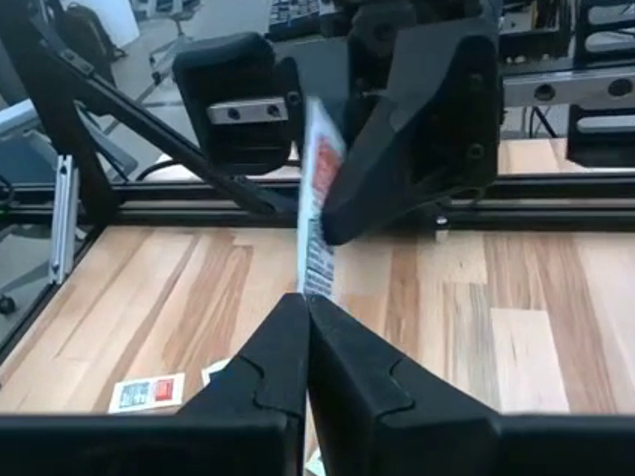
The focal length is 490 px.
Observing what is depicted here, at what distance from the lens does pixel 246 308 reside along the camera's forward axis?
47.3cm

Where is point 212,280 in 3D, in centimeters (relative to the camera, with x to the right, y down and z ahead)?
(-11.2, 4.5, 51.1)

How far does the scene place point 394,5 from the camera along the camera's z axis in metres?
0.184

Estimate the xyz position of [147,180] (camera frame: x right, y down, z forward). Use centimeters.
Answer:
(-24.0, -8.0, 66.6)

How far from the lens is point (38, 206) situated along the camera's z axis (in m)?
0.639

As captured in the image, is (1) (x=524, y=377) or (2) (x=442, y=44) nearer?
(2) (x=442, y=44)

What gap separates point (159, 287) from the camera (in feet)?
1.670

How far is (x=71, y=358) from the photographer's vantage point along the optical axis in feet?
1.464

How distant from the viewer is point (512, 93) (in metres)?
0.172

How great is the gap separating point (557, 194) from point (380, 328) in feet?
0.837

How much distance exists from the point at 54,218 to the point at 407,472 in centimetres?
58.0

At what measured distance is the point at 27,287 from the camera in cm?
178.9

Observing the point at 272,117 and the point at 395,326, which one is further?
the point at 395,326

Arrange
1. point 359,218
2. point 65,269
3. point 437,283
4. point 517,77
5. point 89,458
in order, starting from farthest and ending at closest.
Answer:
point 65,269
point 437,283
point 517,77
point 359,218
point 89,458

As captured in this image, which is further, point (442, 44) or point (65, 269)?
point (65, 269)

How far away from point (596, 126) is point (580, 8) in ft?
0.139

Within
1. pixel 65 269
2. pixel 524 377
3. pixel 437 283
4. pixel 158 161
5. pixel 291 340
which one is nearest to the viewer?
pixel 291 340

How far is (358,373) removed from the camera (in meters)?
0.071

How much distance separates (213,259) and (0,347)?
0.778 feet

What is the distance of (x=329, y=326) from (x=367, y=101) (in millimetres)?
120

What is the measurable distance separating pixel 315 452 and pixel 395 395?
1.051 feet

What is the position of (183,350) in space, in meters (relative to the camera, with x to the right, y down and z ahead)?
(-0.123, 0.104, 0.440)

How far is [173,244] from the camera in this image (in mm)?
565
